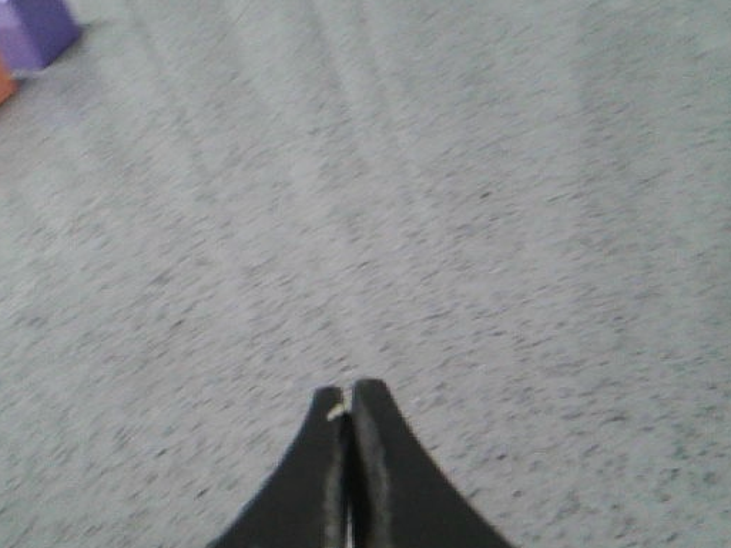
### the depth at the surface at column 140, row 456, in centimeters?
27.9

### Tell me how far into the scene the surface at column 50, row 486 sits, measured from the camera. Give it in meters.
0.277

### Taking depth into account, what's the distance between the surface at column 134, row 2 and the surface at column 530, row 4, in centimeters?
36.5

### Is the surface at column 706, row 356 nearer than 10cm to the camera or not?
nope

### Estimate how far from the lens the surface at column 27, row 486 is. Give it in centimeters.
27.9

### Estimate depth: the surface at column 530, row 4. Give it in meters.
0.485

